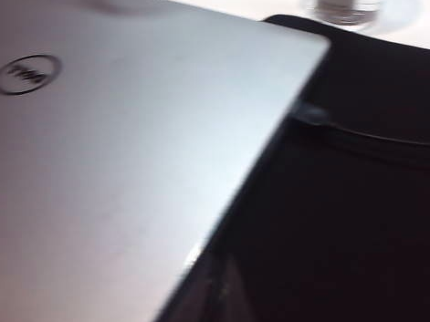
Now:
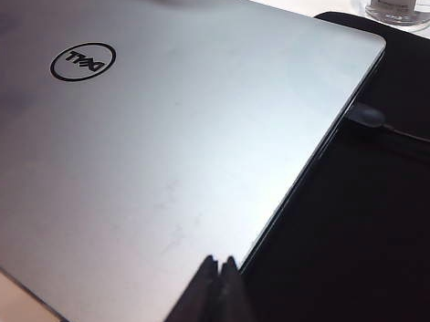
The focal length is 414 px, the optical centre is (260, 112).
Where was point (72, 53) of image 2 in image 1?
[15, 66]
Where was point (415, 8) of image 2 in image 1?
[356, 8]
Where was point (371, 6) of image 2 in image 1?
[316, 8]
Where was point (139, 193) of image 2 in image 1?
[83, 205]
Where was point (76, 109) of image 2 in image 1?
[17, 125]
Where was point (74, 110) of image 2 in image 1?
[16, 126]
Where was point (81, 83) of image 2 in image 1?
[24, 96]
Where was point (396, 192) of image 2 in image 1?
[340, 186]
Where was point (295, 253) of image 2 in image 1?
[243, 252]
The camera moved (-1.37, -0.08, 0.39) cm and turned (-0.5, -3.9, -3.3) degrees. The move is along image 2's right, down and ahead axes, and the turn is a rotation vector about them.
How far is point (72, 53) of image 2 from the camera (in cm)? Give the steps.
Match in image 1: (15, 66)
Lens distortion: small
Without the rotation = (15, 66) rotated by (0.5, 3.9, 3.3) degrees = (54, 51)
Disparity in x = 54 - 72 = -18 px
Pixels from centre = 54 - 260 = -206 px
Depth = (focal length * move right - pixels from centre * move ahead) / disparity = (414 * (-1.37) - (-206) * 0.39) / (-18) = (-567.18 - (-80.34)) / (-18) = -486.84 / (-18) = 27.0 cm
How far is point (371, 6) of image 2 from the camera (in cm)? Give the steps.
Match in image 1: (316, 8)
Lens distortion: small
Without the rotation = (316, 8) rotated by (0.5, 3.9, 3.3) degrees = (351, 7)
Disparity in x = 351 - 371 = -20 px
Pixels from centre = 351 - 260 = 91 px
Depth = (focal length * move right - pixels from centre * move ahead) / disparity = (414 * (-1.37) - 91 * 0.39) / (-20) = (-567.18 - 35.49) / (-20) = -602.67 / (-20) = 30.1 cm
